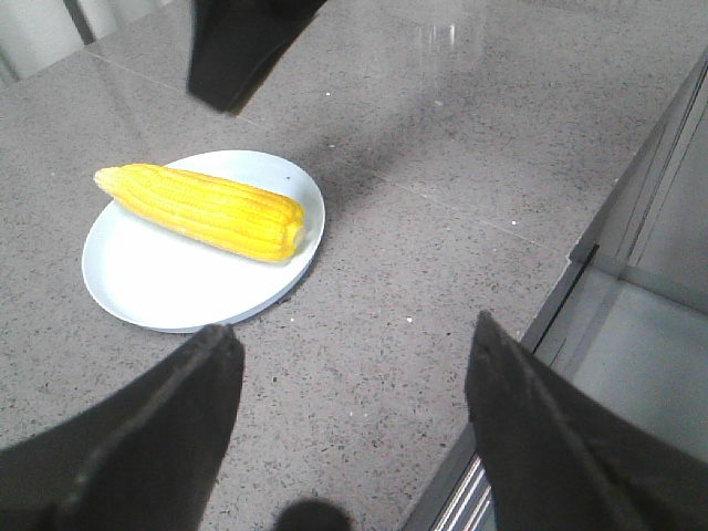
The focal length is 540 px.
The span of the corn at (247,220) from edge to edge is 1.9 inches.
